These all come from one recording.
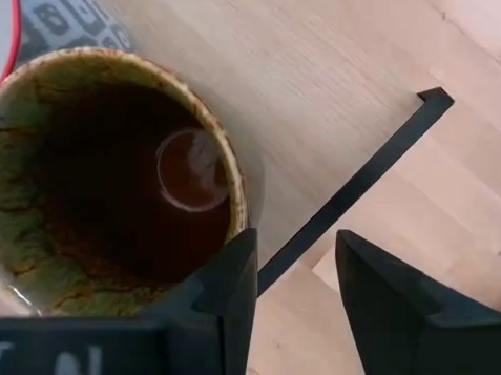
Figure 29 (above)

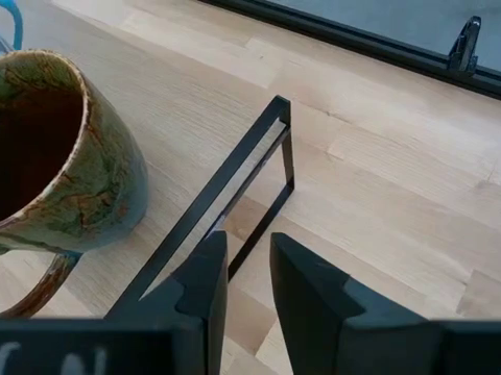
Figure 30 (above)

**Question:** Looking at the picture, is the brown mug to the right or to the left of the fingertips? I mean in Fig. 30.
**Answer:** Left.

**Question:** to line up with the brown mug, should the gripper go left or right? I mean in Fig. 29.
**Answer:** Left.

